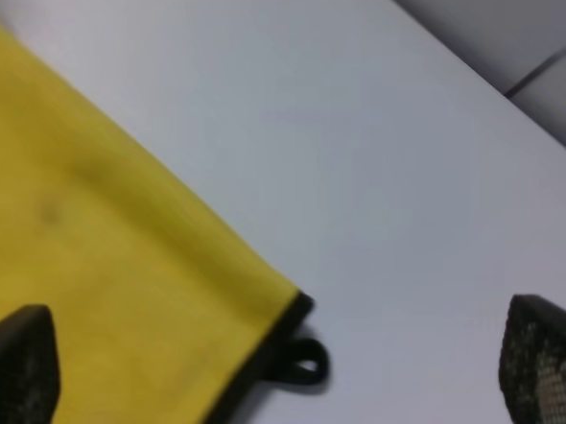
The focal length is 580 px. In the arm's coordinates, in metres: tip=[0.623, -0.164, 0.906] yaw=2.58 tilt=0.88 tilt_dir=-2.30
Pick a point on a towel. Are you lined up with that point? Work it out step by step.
Towel: at (96, 251)
Where the gripper would land, going straight down: (190, 413)
Error right in the image: about -0.044 m
Error up in the image: about 0.064 m
Image right, in the arm's axes = (cos(yaw), sin(yaw)) = (cos(2.58), sin(2.58)) = (-0.846, 0.533)
Image up, in the arm's axes = (-sin(yaw), cos(yaw)) = (-0.533, -0.846)
Move = error right * image right + error up * image up = -0.044 * (-0.846, 0.533) + 0.064 * (-0.533, -0.846) = (0.003, -0.078) m
New position = tip + move = (0.623, -0.164) + (0.003, -0.078) = (0.626, -0.242) m
Distance to move = sqrt(0.003^2 + (-0.078)^2) = 0.078 m
Lined up (within 0.02 m)? 0.078 >= 0.02, so no
